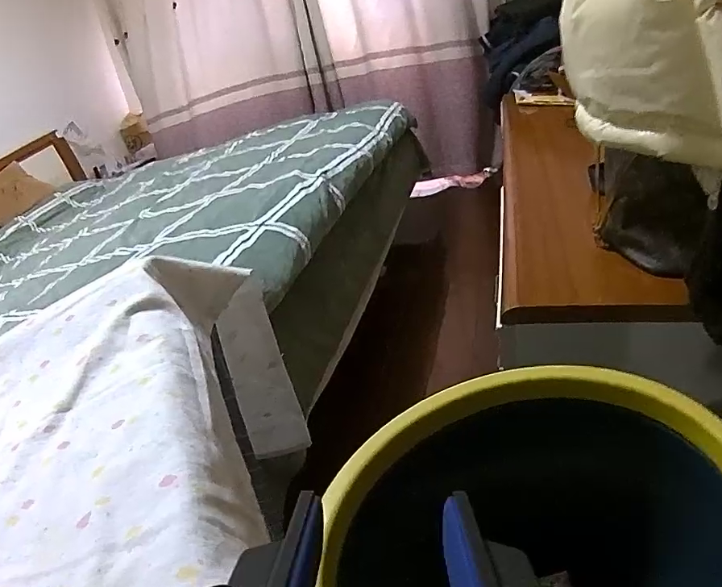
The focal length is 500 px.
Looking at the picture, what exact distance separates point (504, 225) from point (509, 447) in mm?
571

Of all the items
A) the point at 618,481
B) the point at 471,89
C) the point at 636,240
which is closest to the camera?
the point at 618,481

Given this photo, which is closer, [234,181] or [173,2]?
[234,181]

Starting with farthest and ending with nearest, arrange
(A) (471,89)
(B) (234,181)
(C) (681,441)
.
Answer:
(A) (471,89) > (B) (234,181) > (C) (681,441)

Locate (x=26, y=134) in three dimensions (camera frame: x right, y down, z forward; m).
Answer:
(-2.079, -1.110, 2.500)

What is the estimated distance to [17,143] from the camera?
2.439 meters

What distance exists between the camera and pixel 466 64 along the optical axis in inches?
98.81

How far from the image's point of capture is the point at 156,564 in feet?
0.556

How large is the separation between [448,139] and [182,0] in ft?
6.432

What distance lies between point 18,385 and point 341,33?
9.208ft

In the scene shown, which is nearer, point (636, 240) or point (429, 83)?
point (636, 240)

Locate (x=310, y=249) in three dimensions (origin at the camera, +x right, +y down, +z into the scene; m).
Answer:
(-0.105, -0.093, 1.037)

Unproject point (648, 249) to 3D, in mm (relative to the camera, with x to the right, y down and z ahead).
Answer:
(371, -72, 571)

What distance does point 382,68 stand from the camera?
8.692 feet

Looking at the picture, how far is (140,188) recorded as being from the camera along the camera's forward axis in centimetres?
201.6

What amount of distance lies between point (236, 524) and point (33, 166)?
3.151 meters

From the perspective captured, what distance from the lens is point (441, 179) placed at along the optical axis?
2791 millimetres

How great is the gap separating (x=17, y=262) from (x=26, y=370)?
1.801 metres

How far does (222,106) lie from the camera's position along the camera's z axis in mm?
2965

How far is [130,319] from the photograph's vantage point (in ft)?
1.147

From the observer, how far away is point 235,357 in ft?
1.664

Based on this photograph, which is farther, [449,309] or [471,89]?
[471,89]

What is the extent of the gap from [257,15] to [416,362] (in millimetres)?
2365
